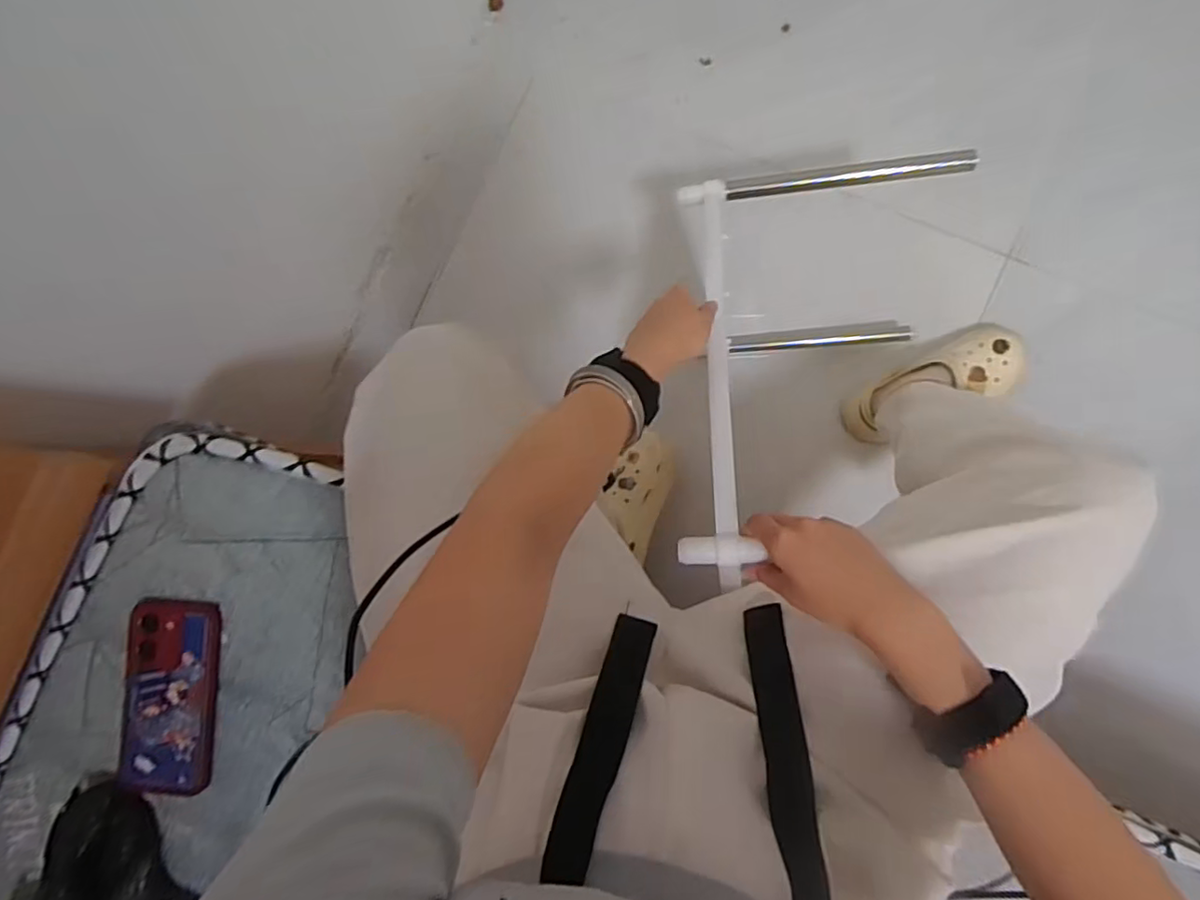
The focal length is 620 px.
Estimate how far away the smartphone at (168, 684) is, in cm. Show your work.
Opposite edges: (178, 599), (163, 795)
Real span across the line of sight ≈ 17.4 cm
Span in the image = √((178 − 163)² + (795 − 599)²) = 197 px
Distance = focal length × real span ÷ span in the image = 620 × 17.4 ÷ 197 = 54.8 cm
